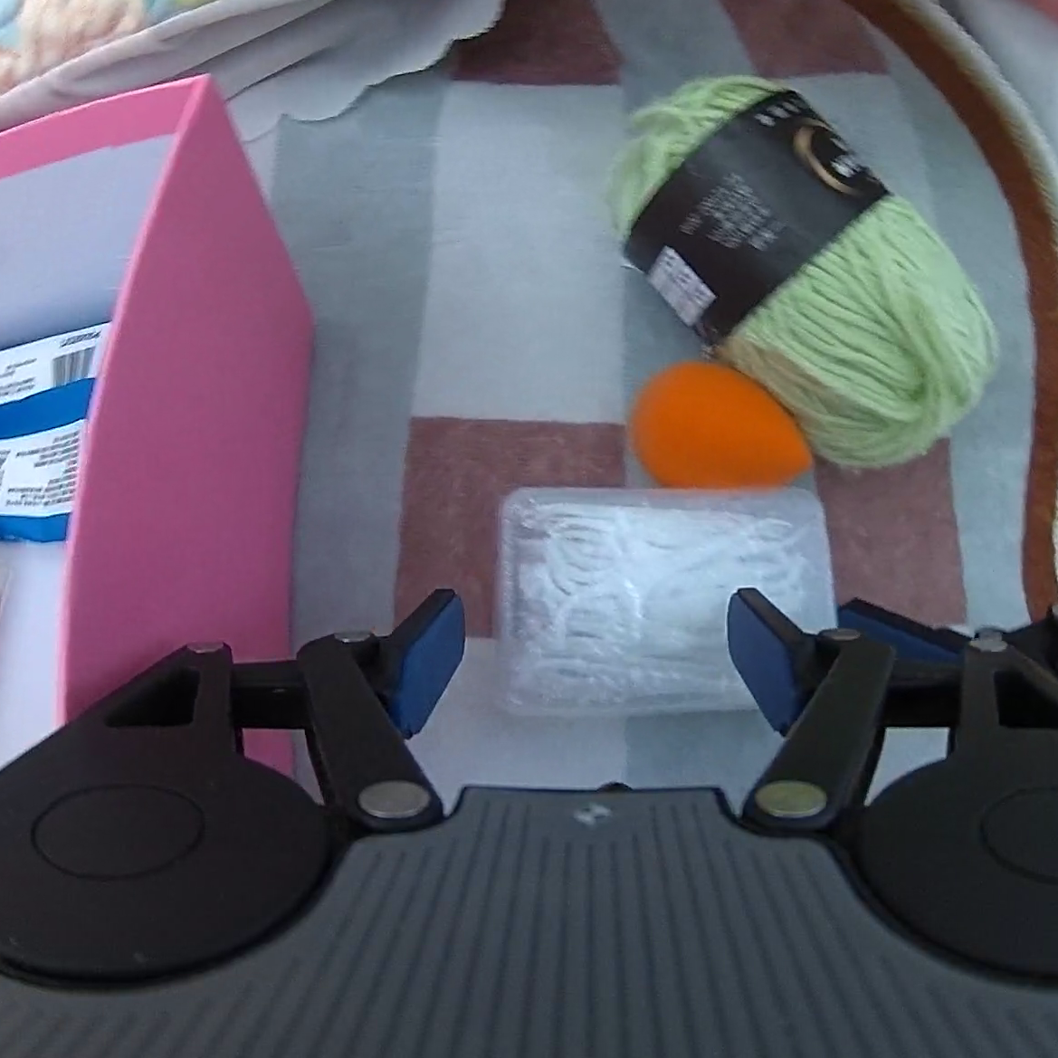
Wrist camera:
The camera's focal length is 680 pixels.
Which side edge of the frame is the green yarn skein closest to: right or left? right
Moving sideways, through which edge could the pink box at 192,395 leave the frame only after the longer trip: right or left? right
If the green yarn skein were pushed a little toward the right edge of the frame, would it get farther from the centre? yes
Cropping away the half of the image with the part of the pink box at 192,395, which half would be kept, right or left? right
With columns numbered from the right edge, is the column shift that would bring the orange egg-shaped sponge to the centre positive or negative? positive
